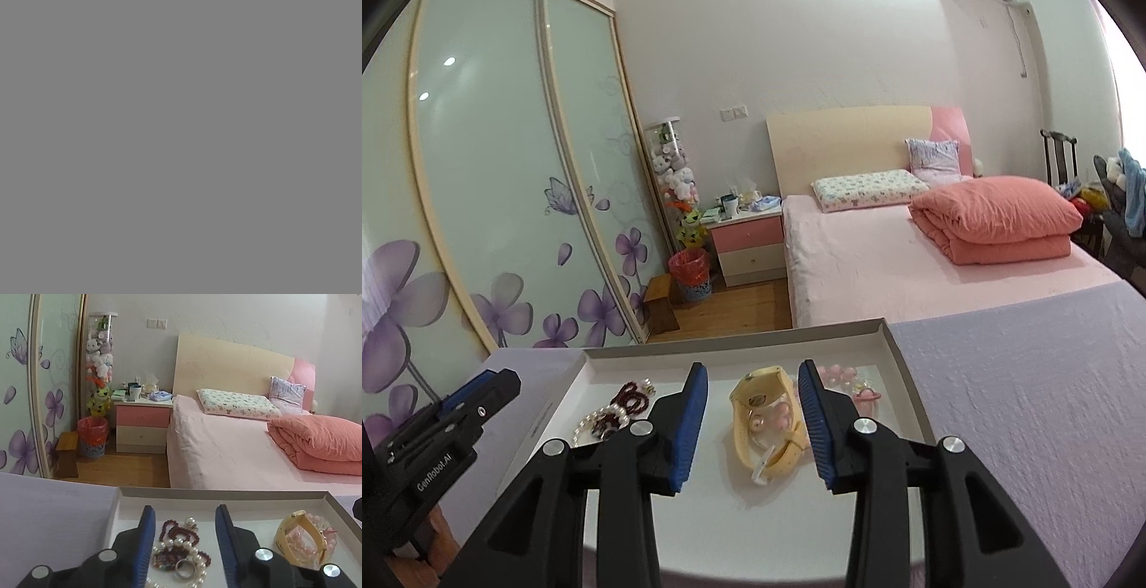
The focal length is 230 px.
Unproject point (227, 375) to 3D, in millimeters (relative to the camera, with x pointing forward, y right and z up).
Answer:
(2039, 422, 606)

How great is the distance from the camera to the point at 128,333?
1.872 metres

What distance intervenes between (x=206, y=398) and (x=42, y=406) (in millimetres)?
1219

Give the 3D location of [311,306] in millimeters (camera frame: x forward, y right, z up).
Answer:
(1865, 1382, 1482)

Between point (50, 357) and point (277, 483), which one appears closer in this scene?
point (277, 483)

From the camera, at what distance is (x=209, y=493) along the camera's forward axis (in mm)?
290

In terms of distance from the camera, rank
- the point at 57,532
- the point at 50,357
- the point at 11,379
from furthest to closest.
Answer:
the point at 50,357
the point at 11,379
the point at 57,532

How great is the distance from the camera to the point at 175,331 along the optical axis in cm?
191.1

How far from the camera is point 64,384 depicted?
162.9cm

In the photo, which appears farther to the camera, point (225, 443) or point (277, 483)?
point (225, 443)

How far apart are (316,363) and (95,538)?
2.677 metres

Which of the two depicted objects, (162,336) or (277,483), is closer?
(277,483)

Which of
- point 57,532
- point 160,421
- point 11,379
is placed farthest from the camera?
point 160,421

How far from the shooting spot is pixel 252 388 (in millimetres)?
2100

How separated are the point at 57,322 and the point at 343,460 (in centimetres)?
203.1

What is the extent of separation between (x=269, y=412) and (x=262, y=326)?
92.8 cm

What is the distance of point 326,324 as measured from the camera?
1952 millimetres

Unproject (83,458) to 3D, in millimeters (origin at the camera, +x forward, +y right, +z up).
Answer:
(1767, -804, -134)

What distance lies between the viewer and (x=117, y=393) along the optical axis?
183.5 cm

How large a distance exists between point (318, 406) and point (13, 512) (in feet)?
9.301

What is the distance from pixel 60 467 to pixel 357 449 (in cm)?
193.8

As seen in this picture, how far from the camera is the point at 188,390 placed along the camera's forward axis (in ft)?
6.747

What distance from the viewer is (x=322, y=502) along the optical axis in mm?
313
